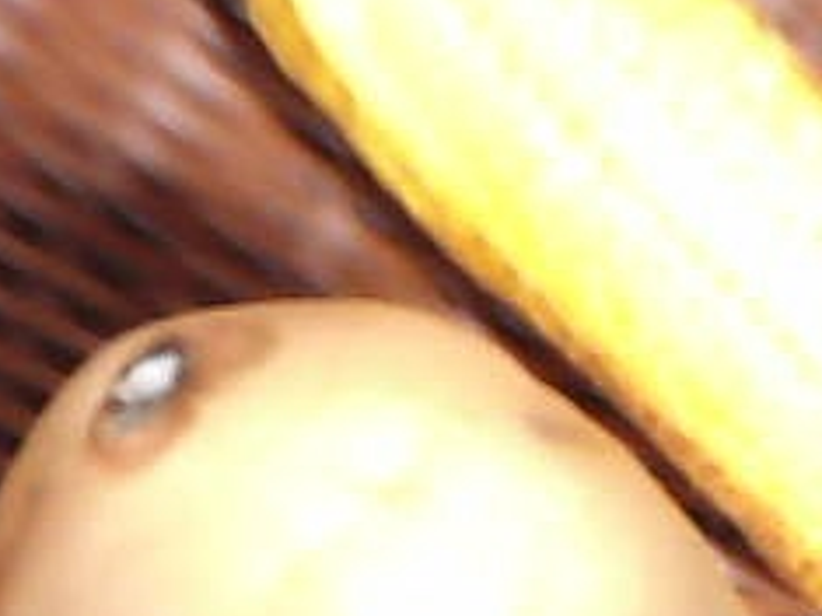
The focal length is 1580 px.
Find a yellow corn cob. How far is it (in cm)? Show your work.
Location: (575, 103)
Endpoints: (562, 345), (816, 84)
Span in the image = sqrt((816 - 562)^2 + (345 - 84)^2) = 364 px
Actual span ≈ 4.0 cm
Distance = focal length * actual span / span in the image = 1580 * 4.0 / 364 = 17.4 cm
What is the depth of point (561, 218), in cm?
16.4
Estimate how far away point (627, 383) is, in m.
0.173
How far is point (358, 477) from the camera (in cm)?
9.5
